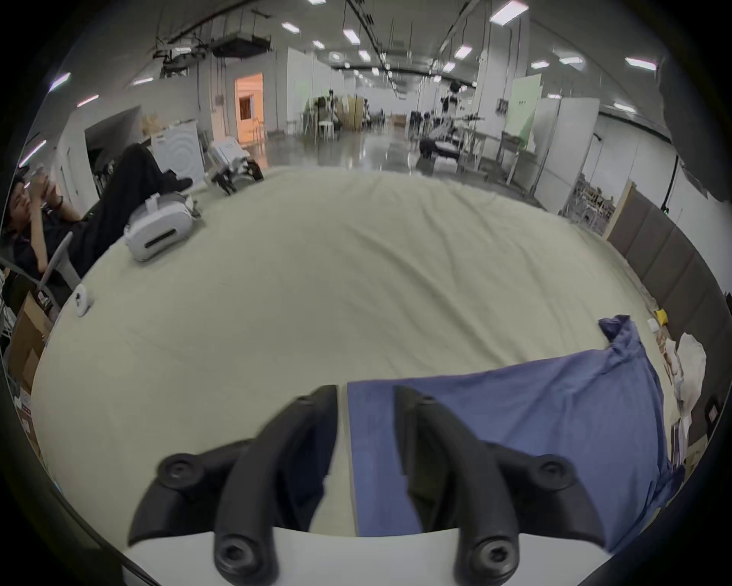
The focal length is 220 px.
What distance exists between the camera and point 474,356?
208 mm

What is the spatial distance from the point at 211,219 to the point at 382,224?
1.260ft

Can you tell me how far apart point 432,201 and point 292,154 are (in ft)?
12.308

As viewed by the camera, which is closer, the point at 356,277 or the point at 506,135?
the point at 356,277

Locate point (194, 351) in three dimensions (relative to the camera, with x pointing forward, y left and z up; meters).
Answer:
(0.184, 0.190, -0.063)

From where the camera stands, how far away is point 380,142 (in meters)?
4.096

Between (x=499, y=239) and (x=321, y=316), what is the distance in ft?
1.323

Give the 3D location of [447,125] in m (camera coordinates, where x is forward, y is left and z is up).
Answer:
(2.670, -1.315, 2.749)

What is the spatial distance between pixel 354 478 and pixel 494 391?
0.498 feet

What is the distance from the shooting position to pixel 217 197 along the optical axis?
0.489 metres

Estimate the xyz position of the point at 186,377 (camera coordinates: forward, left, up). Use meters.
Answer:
(0.162, 0.187, -0.087)

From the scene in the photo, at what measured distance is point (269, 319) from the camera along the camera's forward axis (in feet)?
0.738

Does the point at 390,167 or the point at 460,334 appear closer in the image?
the point at 460,334

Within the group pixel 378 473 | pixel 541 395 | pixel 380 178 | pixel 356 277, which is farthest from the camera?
pixel 380 178

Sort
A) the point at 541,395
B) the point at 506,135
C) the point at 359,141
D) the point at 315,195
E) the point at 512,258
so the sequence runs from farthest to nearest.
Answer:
the point at 359,141
the point at 506,135
the point at 315,195
the point at 512,258
the point at 541,395

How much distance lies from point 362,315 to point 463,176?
3313mm

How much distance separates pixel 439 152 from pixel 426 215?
11.112 feet

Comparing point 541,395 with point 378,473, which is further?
point 541,395

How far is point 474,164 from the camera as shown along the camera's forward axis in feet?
9.635

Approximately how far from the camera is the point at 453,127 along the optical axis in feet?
9.118

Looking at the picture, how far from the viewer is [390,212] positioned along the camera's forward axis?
16.82 inches

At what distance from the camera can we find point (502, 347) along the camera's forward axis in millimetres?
217

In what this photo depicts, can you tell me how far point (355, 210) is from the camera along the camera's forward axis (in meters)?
0.422
